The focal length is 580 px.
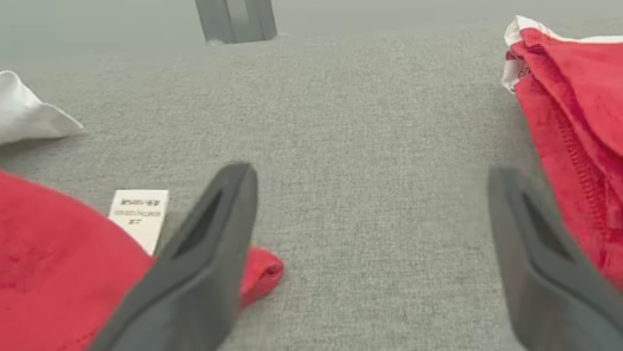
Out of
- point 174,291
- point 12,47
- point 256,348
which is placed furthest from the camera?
point 12,47

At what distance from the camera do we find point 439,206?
25.9 centimetres

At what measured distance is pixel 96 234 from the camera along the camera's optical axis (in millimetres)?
232

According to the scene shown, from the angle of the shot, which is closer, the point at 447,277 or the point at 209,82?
the point at 447,277

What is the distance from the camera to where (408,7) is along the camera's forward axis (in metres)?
0.714

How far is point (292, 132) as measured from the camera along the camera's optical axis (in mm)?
316

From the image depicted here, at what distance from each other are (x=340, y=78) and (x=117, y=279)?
195 millimetres

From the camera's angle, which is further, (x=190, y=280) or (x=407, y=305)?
(x=407, y=305)

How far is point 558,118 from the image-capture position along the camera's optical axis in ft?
0.782

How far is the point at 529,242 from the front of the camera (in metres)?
0.087

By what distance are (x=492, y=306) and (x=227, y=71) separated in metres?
0.250

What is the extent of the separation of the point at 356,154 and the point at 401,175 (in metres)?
0.029

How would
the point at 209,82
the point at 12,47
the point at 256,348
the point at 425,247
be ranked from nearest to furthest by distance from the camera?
the point at 256,348
the point at 425,247
the point at 209,82
the point at 12,47

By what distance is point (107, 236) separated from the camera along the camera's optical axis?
9.15 inches

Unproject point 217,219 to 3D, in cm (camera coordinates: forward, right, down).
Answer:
(9.3, -1.4, 0.7)

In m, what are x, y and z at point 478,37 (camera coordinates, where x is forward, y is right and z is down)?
(0.401, 0.119, -0.098)

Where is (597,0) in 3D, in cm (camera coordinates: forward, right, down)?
(69.5, 36.1, -21.9)

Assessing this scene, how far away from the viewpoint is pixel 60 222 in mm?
232

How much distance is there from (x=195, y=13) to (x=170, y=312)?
2.326 ft

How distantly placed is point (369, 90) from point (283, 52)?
9.5 centimetres

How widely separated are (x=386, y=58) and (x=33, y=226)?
0.786 feet

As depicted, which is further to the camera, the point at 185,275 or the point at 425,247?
the point at 425,247

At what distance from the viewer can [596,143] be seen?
215 millimetres
